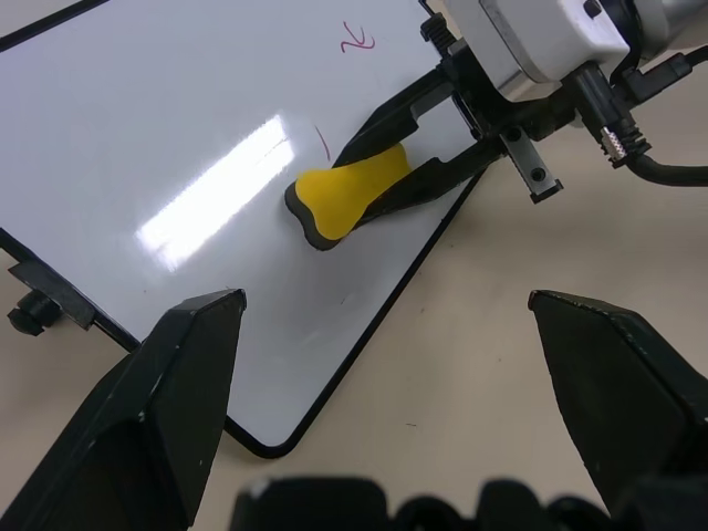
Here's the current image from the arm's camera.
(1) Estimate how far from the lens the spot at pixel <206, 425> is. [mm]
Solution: It's roughly 76 mm from the lens.
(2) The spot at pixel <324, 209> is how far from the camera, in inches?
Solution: Maybe 8.2 in.
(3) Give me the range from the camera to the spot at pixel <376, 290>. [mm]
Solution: About 237 mm.
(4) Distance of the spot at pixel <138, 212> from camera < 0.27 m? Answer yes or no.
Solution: Yes
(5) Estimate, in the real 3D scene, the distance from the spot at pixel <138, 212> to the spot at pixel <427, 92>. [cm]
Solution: Around 13.5 cm.
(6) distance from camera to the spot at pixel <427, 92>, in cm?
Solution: Looks like 19.3 cm.
